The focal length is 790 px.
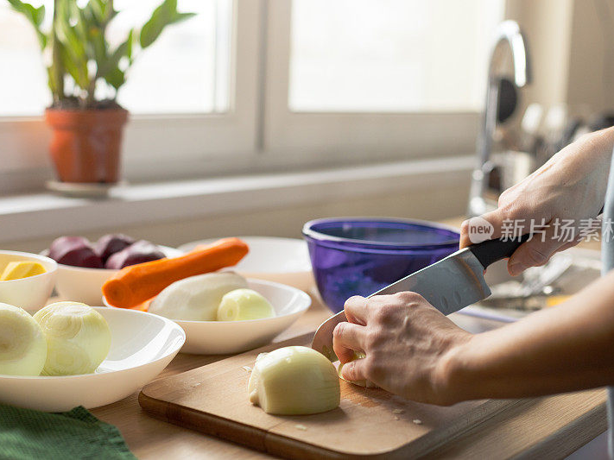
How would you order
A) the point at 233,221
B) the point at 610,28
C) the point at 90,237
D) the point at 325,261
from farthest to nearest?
the point at 610,28 → the point at 233,221 → the point at 90,237 → the point at 325,261

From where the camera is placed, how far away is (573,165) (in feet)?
2.80

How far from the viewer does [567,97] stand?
2.58 metres

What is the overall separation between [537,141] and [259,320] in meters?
1.62

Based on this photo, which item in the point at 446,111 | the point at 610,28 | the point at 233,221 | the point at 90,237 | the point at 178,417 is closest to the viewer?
the point at 178,417

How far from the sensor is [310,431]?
663mm

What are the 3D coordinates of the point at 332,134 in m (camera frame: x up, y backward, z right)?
(0.23, -1.90, 0.06)

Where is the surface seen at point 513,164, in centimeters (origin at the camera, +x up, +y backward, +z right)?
(17, -199, 52)

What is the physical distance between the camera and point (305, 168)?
1.84 m

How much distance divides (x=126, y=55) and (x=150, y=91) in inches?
10.1

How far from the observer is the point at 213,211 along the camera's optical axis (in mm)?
1440

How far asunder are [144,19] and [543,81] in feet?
4.97

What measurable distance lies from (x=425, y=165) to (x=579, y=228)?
120 cm

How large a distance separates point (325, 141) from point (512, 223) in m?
1.07

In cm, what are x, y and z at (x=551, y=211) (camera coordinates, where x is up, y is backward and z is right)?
(2, -86, 27)

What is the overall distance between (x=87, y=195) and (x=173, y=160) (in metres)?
0.28

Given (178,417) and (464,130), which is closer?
(178,417)

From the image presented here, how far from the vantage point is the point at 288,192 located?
1584mm

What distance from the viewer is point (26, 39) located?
1343mm

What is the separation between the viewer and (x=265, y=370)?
71 cm

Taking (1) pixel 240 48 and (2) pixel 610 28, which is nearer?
(1) pixel 240 48

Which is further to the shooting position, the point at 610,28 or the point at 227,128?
the point at 610,28

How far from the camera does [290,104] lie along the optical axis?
5.95 ft
